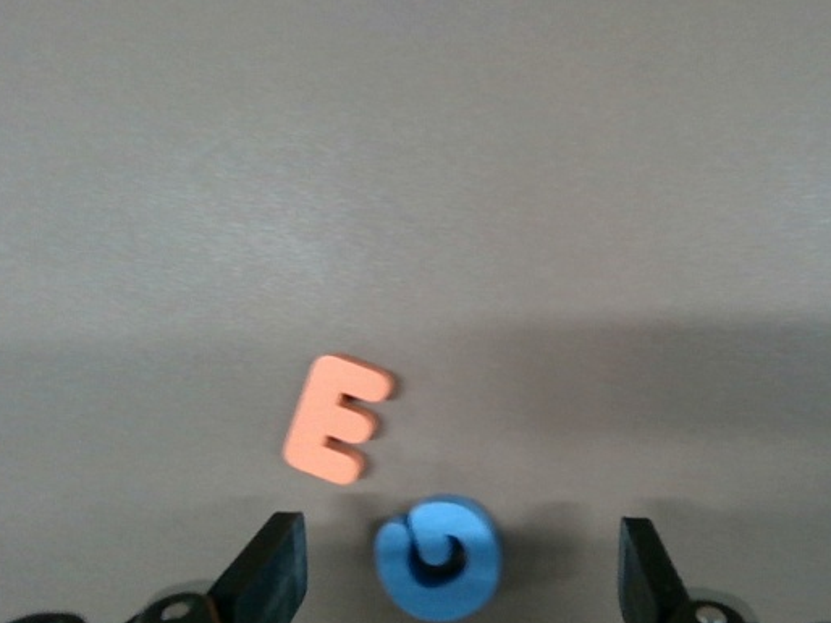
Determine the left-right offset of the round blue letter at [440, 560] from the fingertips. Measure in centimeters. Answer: Left 0.6 cm.
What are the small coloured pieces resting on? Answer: They are resting on a plain grey surface.
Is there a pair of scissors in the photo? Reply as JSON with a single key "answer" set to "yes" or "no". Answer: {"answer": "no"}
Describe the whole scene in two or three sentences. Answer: An orange letter E and a rounded, curled blue piece lie on a plain grey surface. Two dark gripper fingers reach in from the bottom of the view, one on each side of the blue piece. The rest of the surface is empty, with soft shadows and a faint sheen.
